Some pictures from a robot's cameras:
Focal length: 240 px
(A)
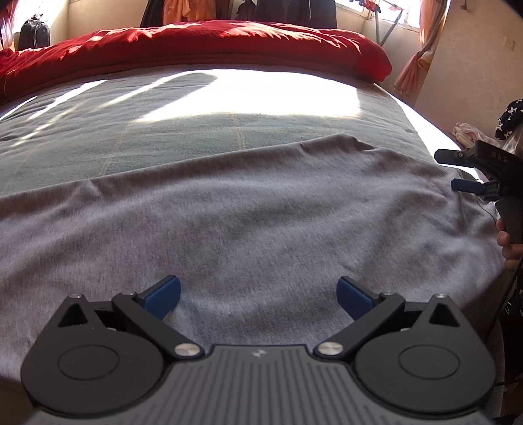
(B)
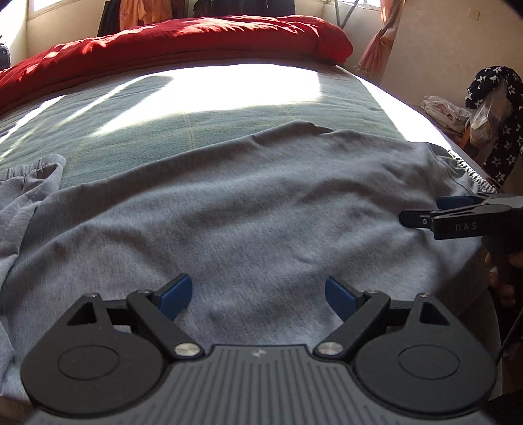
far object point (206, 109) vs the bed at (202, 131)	point (206, 109)
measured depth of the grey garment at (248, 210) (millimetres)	201
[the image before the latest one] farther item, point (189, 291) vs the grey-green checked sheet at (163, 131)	grey-green checked sheet at (163, 131)
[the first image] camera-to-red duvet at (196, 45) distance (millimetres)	598
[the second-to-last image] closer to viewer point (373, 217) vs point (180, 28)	point (373, 217)
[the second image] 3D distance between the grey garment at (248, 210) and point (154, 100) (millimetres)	328
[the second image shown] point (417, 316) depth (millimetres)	68
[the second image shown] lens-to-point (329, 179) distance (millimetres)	240
